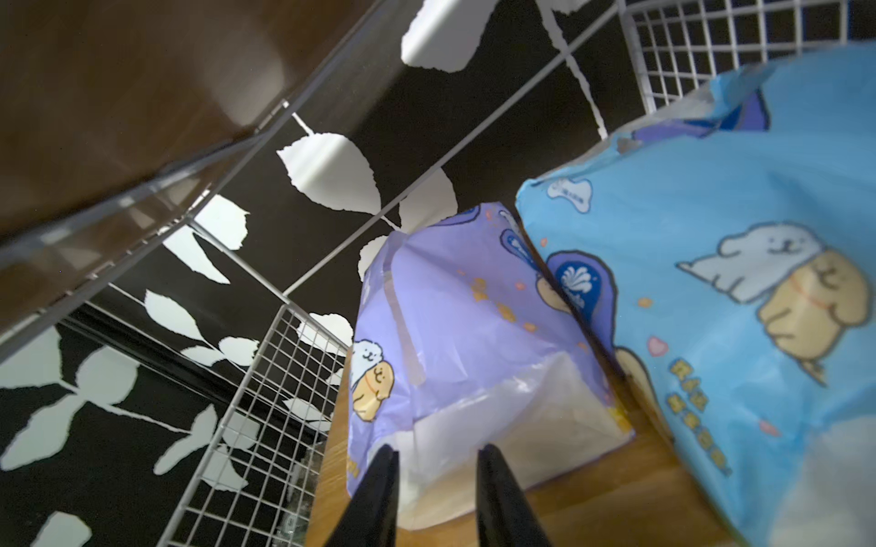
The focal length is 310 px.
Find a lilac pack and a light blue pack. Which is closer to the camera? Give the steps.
Lilac pack: at (476, 367), depth ~ 10.3 cm
Light blue pack: at (704, 232), depth ~ 8.0 cm
Comparison: 8.0 < 10.3
Closer: light blue pack
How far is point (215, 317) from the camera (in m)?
0.471
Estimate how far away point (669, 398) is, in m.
0.076
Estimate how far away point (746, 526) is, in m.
0.063
